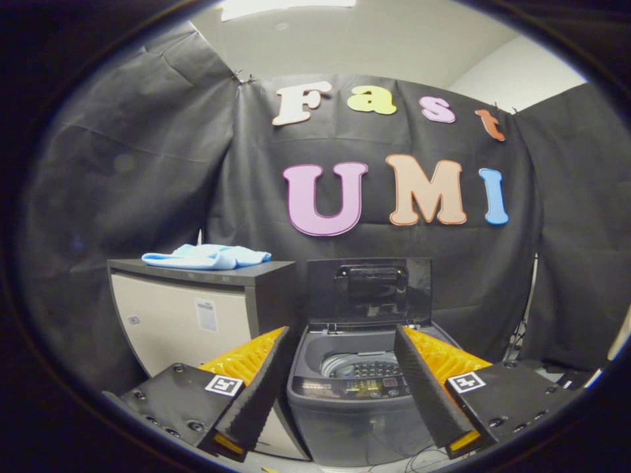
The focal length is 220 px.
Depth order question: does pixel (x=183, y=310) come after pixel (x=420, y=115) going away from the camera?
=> No
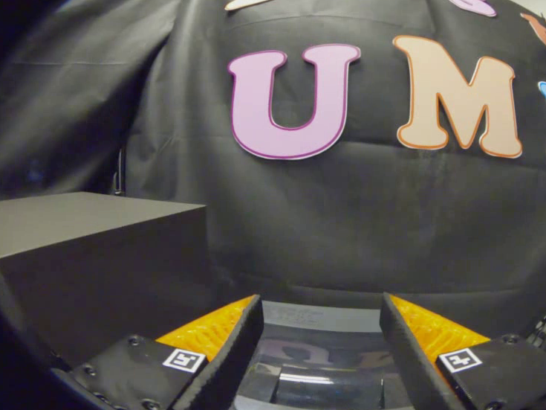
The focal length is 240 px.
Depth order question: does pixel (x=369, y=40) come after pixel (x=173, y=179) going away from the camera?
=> No
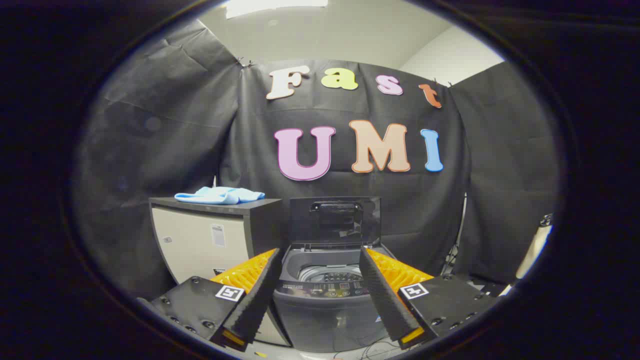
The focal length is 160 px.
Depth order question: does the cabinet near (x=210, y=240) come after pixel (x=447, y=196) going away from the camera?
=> No
